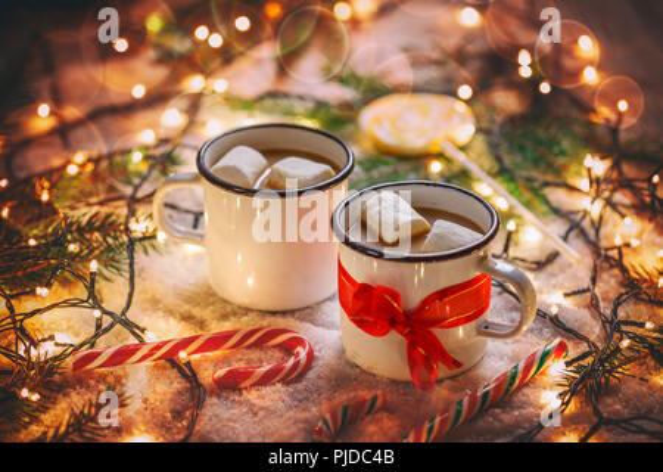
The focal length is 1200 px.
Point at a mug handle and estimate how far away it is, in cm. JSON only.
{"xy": [522, 292], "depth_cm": 62.0}
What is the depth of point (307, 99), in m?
0.903
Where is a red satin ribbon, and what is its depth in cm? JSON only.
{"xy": [416, 322], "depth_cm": 62.1}
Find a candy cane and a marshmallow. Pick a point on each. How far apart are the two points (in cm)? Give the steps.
Candy cane: pixel (207, 348), depth ~ 66.5 cm
Marshmallow: pixel (298, 173), depth ~ 68.5 cm
Offset across the image ~ 11.0 cm
Depth offset = 68.5 - 66.5 = 2.0 cm
Straight-line distance = sqrt(offset across the image**2 + depth offset**2) = sqrt(11.0**2 + 2.0**2) = 11.2 cm
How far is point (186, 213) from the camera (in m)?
0.790
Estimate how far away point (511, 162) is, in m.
0.834
